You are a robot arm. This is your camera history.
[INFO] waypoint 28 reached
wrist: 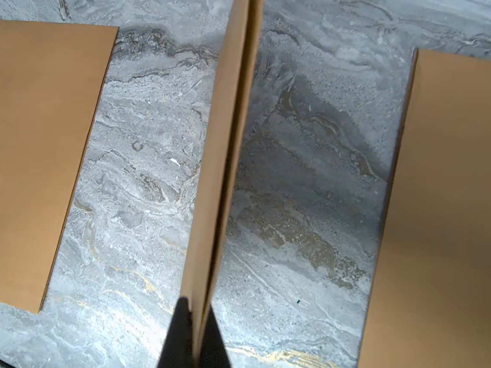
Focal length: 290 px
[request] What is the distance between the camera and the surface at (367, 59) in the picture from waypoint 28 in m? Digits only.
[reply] 0.340
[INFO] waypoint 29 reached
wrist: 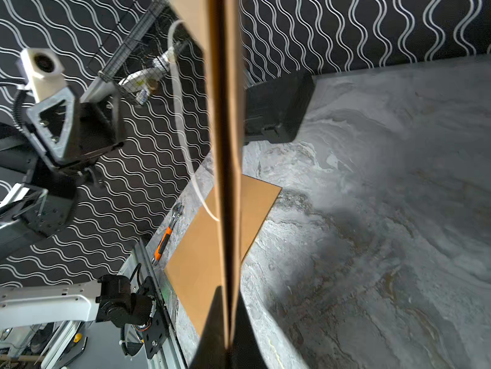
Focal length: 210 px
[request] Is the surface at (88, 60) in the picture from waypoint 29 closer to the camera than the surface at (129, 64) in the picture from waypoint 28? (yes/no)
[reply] No
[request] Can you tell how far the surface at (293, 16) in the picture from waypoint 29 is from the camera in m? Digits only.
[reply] 0.540
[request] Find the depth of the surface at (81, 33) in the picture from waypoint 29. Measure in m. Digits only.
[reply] 0.525
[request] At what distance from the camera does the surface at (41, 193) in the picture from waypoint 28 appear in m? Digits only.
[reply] 0.318
